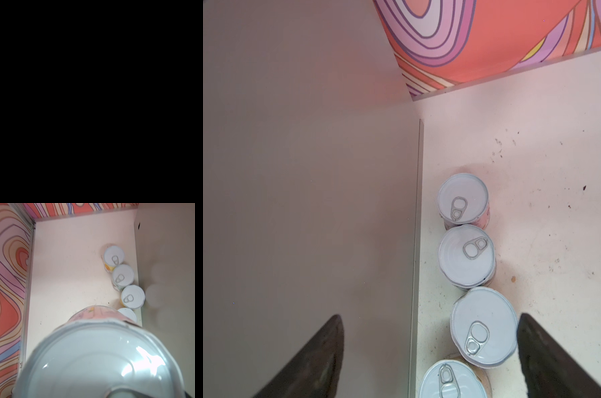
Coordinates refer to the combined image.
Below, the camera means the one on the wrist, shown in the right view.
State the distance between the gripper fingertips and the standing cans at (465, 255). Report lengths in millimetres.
It's 202mm.
